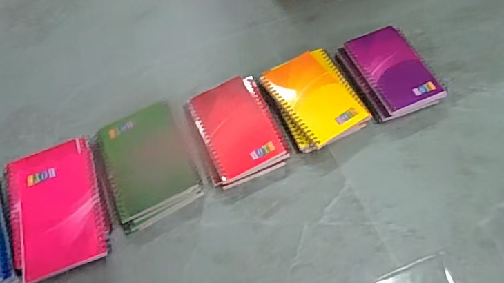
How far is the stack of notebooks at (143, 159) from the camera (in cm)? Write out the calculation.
Opposite edges: (123, 117), (167, 216)
True span ≈ 13.0 cm
Span in the image = √((167 - 123)² + (216 - 117)²) = 108 px
Focal length ≈ 460 px
Distance = focal length · true span / span in the image = 460 · 13.0 / 108 = 55.4 cm
